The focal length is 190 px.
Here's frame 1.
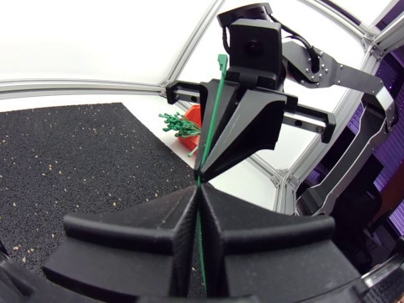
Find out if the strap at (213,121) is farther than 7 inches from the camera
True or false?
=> false
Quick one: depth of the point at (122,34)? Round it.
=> 20 inches
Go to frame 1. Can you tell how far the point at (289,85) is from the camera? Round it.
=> 28 inches
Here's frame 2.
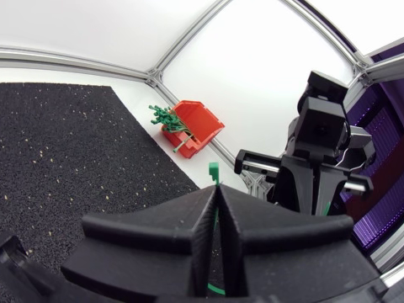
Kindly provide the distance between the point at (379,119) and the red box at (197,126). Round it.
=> 111 inches
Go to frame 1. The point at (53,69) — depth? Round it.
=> 15 inches
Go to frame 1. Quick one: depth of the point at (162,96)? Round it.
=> 35 inches
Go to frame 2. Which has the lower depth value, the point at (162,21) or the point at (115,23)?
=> the point at (115,23)
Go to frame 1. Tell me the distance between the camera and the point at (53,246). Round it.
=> 7 inches
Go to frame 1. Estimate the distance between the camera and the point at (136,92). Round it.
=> 29 inches
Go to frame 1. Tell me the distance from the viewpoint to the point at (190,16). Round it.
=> 27 inches
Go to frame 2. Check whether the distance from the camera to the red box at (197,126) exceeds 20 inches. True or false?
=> true
